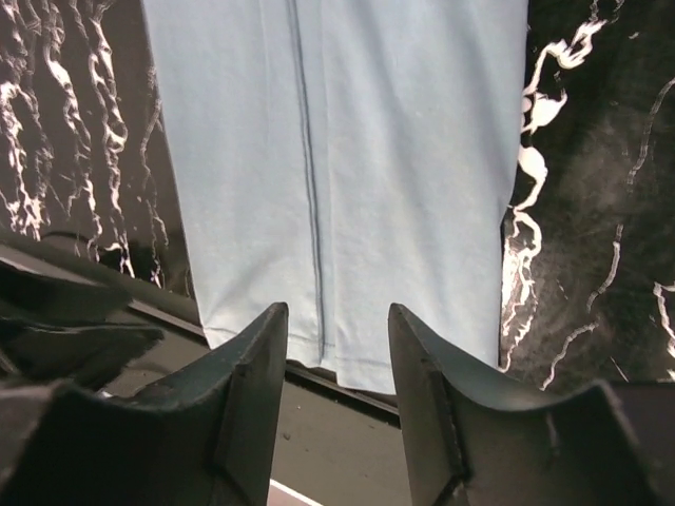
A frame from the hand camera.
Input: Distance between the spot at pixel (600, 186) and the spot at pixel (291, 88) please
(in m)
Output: About 0.197 meters
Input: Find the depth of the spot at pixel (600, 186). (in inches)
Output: About 8.7 inches
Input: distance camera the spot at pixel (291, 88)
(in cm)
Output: About 27.5 centimeters
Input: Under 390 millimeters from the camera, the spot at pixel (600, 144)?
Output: Yes
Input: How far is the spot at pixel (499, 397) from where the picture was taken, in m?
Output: About 0.066 meters
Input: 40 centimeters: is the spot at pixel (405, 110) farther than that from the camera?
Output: No
